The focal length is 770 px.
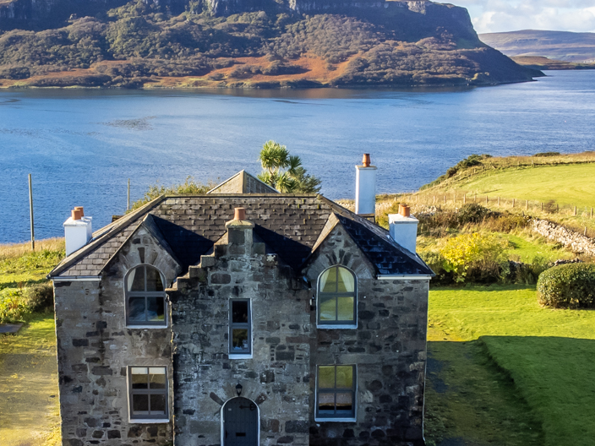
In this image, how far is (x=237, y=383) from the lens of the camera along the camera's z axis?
1873 centimetres

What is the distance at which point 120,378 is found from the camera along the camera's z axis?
2072 centimetres

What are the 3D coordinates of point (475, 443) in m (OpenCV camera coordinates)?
(5.16, 6.45, 22.51)

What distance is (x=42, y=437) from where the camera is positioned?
22119mm

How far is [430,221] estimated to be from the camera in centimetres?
5441

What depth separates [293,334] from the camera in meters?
18.5

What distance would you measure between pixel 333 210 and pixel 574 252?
2600 centimetres

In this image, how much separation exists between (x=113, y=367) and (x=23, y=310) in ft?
50.9

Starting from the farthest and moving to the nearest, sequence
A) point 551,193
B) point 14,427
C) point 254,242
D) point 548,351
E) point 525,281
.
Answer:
point 551,193 > point 525,281 > point 548,351 > point 14,427 > point 254,242

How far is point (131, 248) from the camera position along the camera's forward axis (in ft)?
65.7

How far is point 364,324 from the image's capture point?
21.4 meters

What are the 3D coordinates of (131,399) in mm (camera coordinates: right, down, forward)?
(-4681, 4961, 20967)

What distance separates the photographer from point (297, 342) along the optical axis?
18.6 metres

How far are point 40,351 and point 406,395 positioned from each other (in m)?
15.5

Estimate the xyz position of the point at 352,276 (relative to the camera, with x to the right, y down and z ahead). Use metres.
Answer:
(1.47, 1.50, 21.19)

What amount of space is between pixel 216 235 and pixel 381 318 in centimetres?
512

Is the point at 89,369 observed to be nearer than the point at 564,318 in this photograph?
Yes

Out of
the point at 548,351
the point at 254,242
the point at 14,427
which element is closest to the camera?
the point at 254,242

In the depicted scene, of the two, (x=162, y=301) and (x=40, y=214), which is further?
(x=40, y=214)

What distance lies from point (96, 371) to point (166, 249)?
13.2 ft

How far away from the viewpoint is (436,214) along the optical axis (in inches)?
2173

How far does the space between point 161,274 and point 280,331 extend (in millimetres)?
3836

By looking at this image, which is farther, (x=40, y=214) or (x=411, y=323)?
(x=40, y=214)
